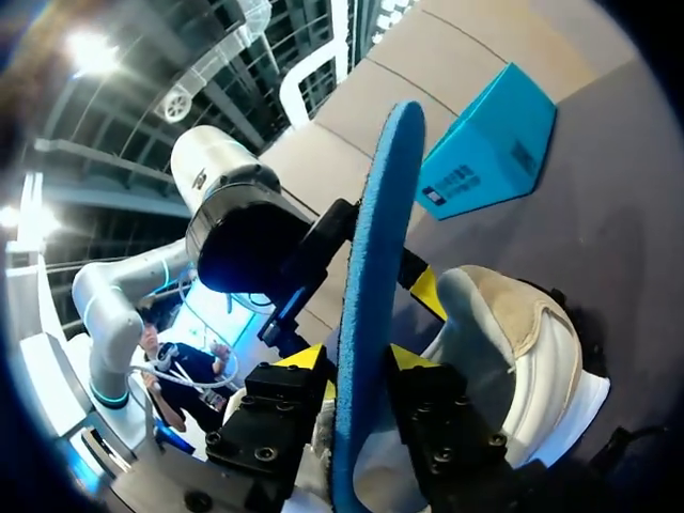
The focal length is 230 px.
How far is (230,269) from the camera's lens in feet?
0.40

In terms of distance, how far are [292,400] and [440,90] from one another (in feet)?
7.16

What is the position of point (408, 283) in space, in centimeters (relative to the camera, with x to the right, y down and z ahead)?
(3.1, 1.3, 13.4)

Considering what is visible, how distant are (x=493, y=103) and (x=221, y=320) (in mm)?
2160

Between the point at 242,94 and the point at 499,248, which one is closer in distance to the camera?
the point at 499,248

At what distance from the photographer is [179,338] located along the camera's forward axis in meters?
1.61

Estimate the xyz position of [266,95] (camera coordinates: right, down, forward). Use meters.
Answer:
(-2.130, -3.949, 3.908)

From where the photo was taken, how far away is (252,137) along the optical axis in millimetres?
4480

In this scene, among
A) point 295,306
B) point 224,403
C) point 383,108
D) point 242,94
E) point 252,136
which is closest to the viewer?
point 295,306

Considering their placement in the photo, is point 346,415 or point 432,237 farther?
point 432,237

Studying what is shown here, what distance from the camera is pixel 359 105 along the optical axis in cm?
158.5

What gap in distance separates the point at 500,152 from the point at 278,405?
1.152 feet

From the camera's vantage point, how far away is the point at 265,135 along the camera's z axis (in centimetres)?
465.0

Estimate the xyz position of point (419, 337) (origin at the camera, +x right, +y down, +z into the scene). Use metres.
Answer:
(0.090, 0.107, 0.303)

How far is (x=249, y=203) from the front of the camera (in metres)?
0.11

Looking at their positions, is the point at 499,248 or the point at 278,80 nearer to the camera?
the point at 499,248

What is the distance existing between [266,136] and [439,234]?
5.75 meters

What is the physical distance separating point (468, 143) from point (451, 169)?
0.286 feet

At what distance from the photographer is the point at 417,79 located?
4.633 feet

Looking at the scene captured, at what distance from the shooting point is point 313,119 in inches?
66.23

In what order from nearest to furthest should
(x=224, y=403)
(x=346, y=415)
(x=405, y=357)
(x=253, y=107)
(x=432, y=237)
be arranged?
1. (x=346, y=415)
2. (x=405, y=357)
3. (x=432, y=237)
4. (x=224, y=403)
5. (x=253, y=107)

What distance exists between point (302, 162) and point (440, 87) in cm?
137.7

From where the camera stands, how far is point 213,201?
0.10 metres
